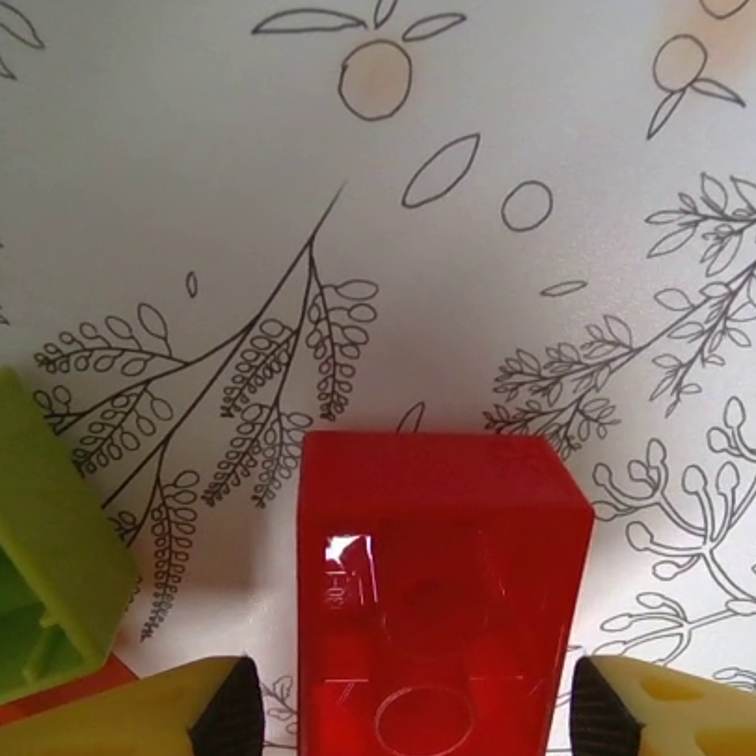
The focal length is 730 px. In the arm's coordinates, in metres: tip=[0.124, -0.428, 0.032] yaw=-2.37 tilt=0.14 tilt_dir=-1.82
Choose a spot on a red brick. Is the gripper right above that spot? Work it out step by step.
Red brick: pixel (431, 609)
Spot straight below the gripper: (416, 689)
Gap right in the image ≈ 0.000 m
Gap up in the image ≈ 0.019 m
Image right, in the arm's axes = (cos(yaw), sin(yaw)) = (cos(-2.37), sin(-2.37)) = (-0.717, -0.697)
Image up, in the arm's axes = (-sin(yaw), cos(yaw)) = (0.697, -0.717)
Move = gap right × image right + gap up × image up = 0.000 × (-0.717, -0.697) + 0.019 × (0.697, -0.717) = (0.013, -0.014) m
New position = tip + move = (0.124, -0.428) + (0.013, -0.014) = (0.137, -0.442) m
Distance to move = √(0.013² + (-0.014)²) = 0.019 m
Lined up (within 0.02 m)? 0.019 < 0.02, so yes
